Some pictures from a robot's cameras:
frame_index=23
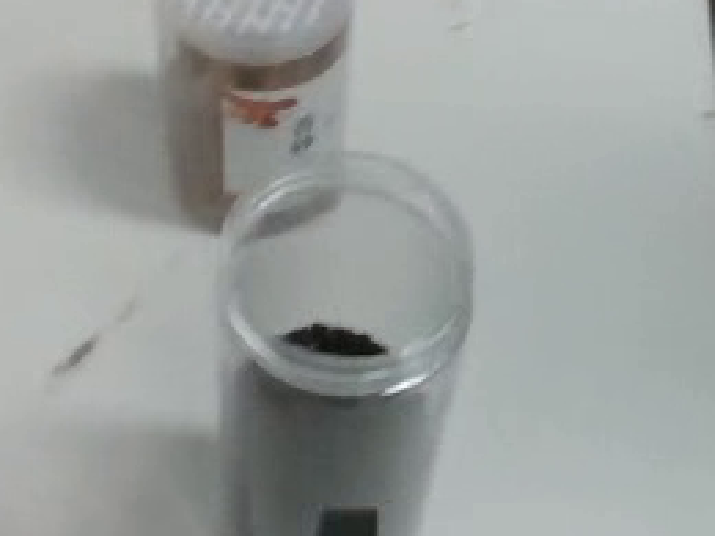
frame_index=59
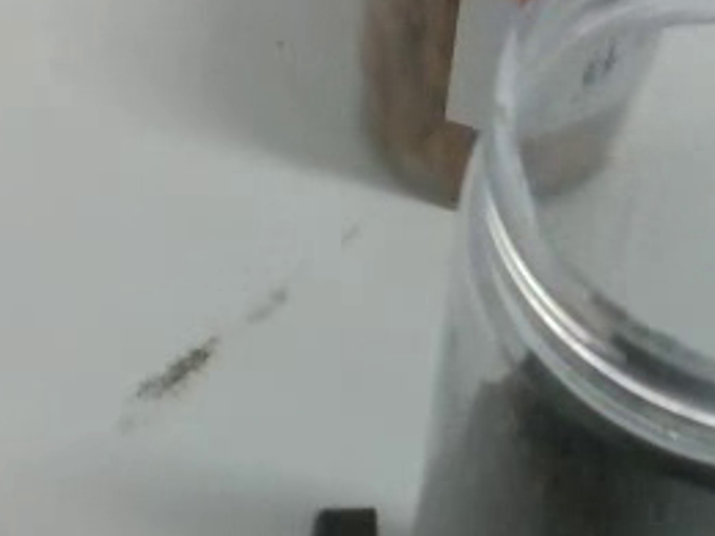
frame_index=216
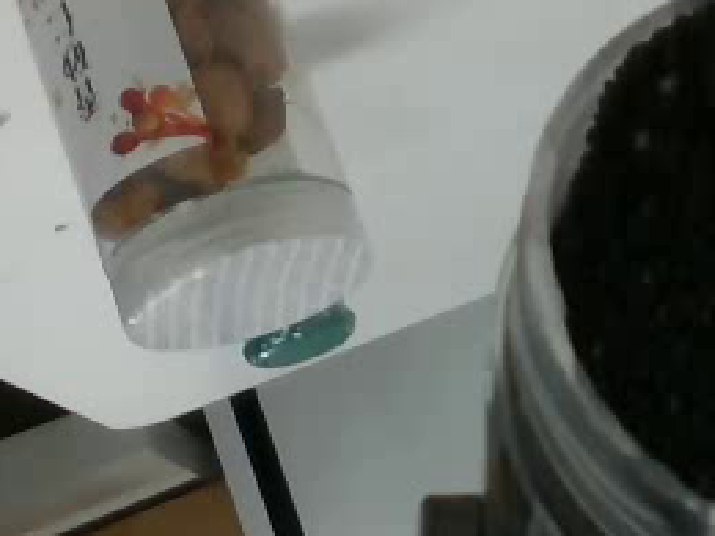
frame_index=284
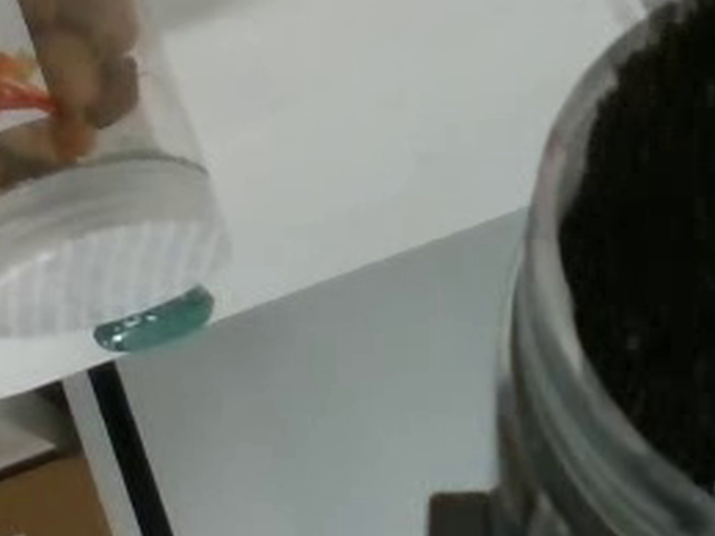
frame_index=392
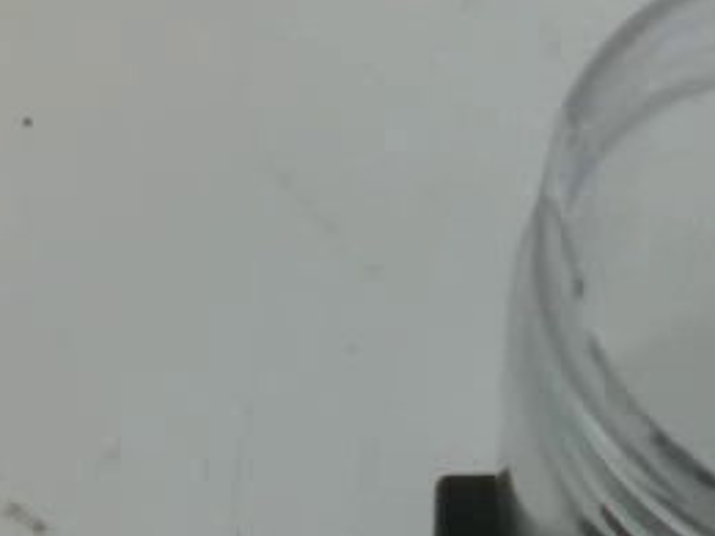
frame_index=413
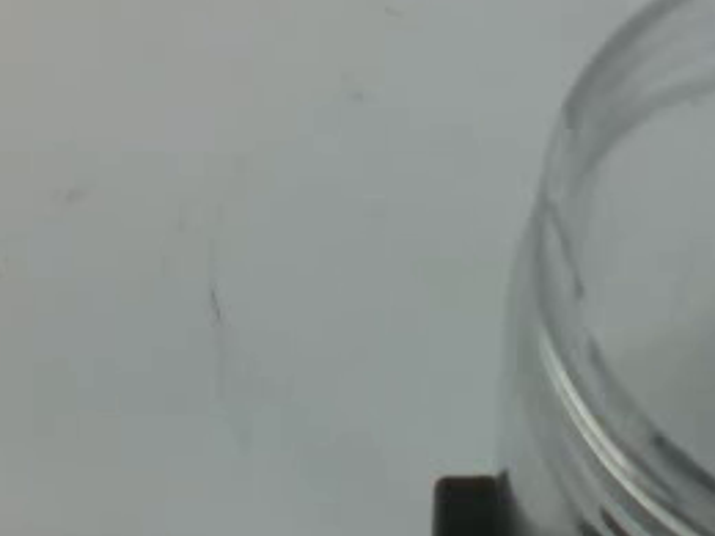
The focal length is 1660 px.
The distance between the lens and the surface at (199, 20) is 0.456m.
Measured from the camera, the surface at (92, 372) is 0.394m away.
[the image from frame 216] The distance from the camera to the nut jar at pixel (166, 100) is 0.402m.
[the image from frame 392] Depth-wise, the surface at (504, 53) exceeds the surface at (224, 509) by 0.105m.
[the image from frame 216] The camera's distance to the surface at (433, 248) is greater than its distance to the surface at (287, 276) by 0.398m.
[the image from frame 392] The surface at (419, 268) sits 0.521m from the camera.
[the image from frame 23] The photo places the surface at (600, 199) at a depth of 0.636m.
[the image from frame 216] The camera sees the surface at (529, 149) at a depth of 0.732m.
